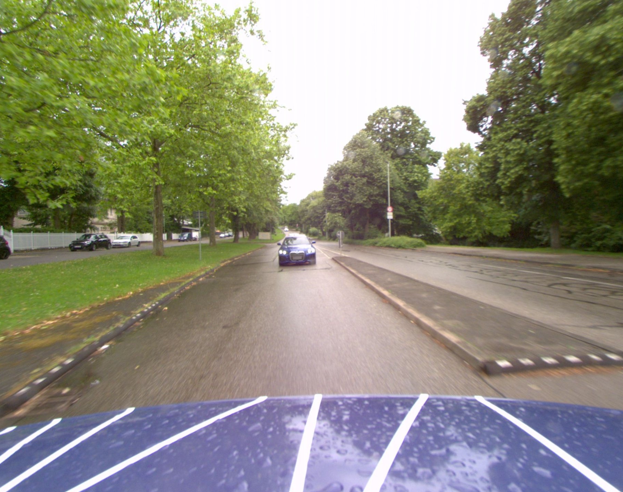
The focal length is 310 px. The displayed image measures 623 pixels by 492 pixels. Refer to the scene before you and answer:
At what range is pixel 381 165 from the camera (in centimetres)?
3606

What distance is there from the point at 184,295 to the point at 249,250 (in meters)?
19.8

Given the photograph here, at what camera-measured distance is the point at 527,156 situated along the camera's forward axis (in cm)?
1582

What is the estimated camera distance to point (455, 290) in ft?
26.7

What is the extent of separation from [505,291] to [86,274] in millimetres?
14022

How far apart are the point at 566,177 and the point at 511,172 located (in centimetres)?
386

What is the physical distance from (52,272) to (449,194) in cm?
3226

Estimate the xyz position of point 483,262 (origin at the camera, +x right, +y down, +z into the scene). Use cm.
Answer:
(911, 84, 1632)

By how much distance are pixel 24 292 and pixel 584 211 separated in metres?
26.9

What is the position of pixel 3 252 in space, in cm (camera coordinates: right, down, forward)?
(-1813, 38, 1898)

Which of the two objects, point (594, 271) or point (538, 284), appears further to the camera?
point (594, 271)

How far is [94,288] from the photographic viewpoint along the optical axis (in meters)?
9.48

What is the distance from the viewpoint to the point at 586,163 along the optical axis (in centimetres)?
1214

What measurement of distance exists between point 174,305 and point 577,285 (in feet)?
36.6

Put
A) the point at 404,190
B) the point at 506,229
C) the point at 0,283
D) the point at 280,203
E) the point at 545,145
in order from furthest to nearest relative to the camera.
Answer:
the point at 280,203 > the point at 404,190 > the point at 506,229 > the point at 545,145 > the point at 0,283

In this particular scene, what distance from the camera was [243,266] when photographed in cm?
1710

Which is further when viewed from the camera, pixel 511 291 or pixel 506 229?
pixel 506 229

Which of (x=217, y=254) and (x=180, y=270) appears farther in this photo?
(x=217, y=254)

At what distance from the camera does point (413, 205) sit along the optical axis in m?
39.1

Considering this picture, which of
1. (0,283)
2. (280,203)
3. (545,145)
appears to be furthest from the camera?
(280,203)

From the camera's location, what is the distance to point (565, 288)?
28.3 feet

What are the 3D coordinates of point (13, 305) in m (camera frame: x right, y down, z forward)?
(-6.68, 1.34, 7.25)

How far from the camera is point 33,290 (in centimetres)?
900
